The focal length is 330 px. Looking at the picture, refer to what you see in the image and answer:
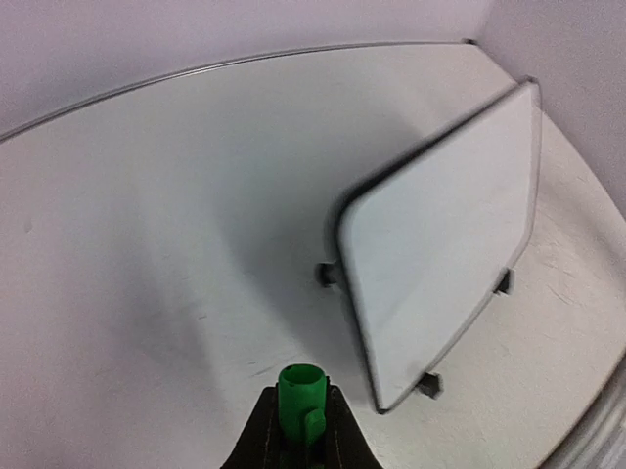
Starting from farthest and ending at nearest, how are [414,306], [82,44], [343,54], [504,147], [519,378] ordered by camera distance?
[343,54] → [82,44] → [519,378] → [504,147] → [414,306]

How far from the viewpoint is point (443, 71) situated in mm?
569

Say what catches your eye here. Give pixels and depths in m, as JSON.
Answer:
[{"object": "green cap", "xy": [300, 389], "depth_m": 0.073}]

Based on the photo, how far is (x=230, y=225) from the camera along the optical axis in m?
0.352

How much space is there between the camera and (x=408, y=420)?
0.899 feet

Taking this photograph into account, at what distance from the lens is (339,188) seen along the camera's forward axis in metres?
0.393

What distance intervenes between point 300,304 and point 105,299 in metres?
0.202

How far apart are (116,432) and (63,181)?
30.9cm

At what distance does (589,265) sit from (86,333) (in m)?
0.684

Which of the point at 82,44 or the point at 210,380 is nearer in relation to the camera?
the point at 210,380

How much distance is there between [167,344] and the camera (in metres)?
0.284

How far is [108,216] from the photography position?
33.8 centimetres

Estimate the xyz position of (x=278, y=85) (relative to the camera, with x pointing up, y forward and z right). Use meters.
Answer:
(0.218, 0.475, -0.040)

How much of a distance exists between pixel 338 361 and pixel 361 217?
197 millimetres

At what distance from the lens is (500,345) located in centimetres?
32.0

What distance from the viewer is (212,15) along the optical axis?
17.18 inches

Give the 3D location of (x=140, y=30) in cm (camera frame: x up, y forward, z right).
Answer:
(30.0, 40.3, -24.9)

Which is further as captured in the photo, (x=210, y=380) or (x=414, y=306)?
(x=210, y=380)
